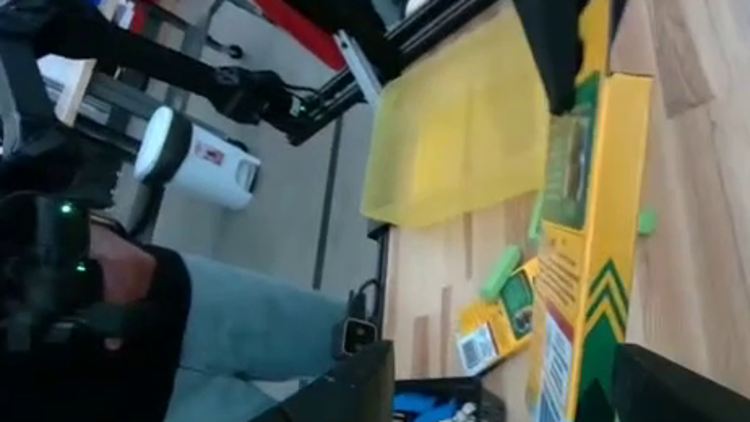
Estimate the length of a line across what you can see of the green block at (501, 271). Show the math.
Real span ≈ 6.0 cm
Endpoints: (485, 299), (517, 246)
Span in the image = √((517 − 485)² + (299 − 246)²) = 62 px
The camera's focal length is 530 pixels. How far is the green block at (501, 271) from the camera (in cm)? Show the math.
Distance from the camera = focal length × real span ÷ span in the image = 530 × 6.0 ÷ 62 = 51.3 cm
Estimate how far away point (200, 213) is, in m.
3.396
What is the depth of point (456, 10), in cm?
70.8
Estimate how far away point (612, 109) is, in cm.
10.7
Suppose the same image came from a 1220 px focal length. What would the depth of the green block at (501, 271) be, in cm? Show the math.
Distance from the camera = focal length × real span ÷ span in the image = 1220 × 6.0 ÷ 62 = 118.1 cm
